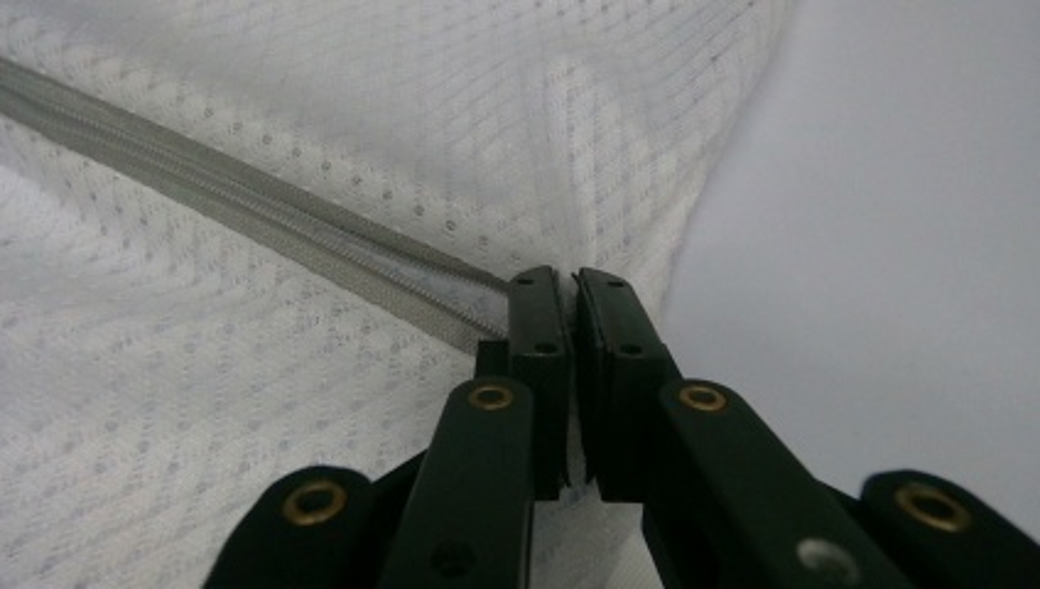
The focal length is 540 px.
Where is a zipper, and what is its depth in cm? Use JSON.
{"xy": [420, 283], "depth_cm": 12.6}
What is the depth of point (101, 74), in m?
0.14
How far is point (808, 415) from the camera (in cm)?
12.9
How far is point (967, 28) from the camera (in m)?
0.18
